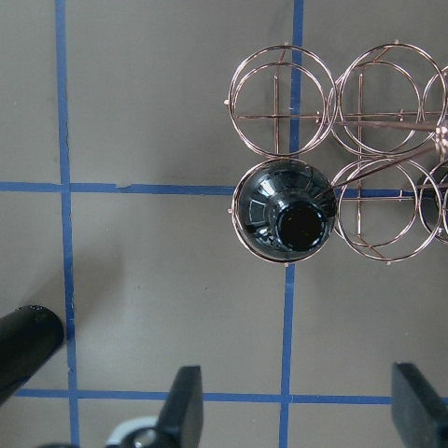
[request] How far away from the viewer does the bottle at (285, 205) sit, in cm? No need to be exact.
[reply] 21
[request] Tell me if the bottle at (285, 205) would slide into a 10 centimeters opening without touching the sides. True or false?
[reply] true
